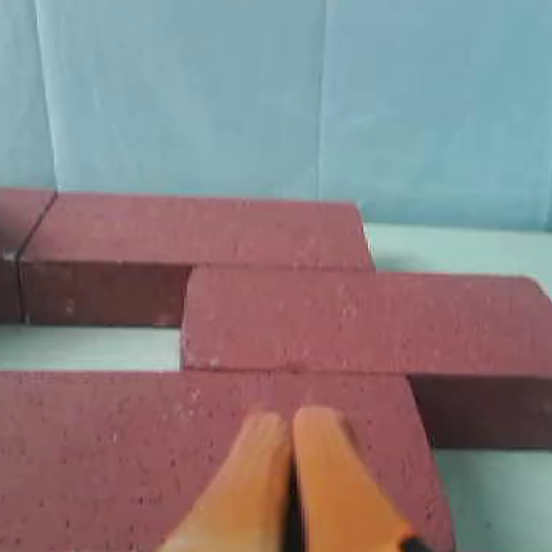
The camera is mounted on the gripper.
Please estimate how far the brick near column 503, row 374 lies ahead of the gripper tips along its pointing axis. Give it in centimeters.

26.6

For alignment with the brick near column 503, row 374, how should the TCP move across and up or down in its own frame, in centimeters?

right by 11.4, down by 13.0

